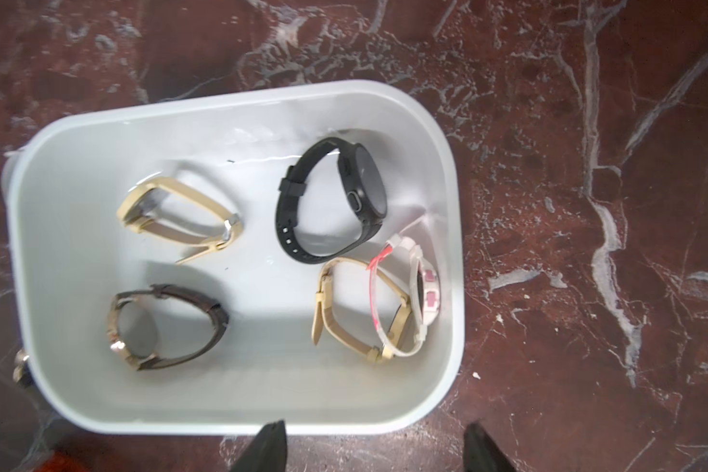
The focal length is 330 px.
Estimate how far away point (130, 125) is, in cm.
18.3
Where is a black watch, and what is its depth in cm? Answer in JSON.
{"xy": [330, 200], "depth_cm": 22.2}
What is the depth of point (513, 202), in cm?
21.3
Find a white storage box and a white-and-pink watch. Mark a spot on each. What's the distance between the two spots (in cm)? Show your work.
White storage box: at (236, 420), depth ~ 17.4 cm
White-and-pink watch: at (426, 291), depth ~ 18.2 cm
Difference in the image plane ~ 12.2 cm
Depth difference = 18.2 - 17.4 = 0.8 cm
Straight-line distance = sqrt(difference in the image plane**2 + depth difference**2) = sqrt(12.2**2 + 0.8**2) = 12.2 cm
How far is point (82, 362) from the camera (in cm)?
20.0
